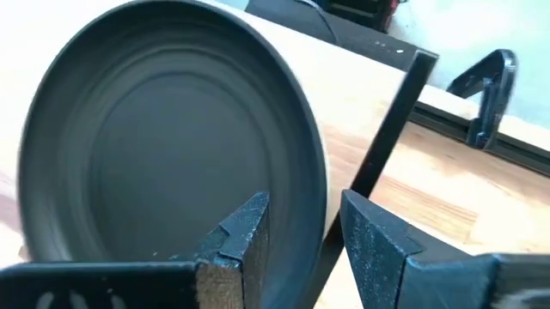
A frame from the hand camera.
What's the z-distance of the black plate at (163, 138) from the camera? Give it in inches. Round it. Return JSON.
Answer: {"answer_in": 7}
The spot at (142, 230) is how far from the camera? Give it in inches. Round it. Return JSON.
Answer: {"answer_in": 7}
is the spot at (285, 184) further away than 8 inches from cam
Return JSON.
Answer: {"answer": false}
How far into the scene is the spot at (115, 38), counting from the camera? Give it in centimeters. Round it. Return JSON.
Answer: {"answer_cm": 18}
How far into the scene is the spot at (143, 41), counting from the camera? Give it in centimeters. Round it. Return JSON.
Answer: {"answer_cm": 18}
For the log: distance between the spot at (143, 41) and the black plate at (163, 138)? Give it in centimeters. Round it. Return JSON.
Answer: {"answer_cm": 6}
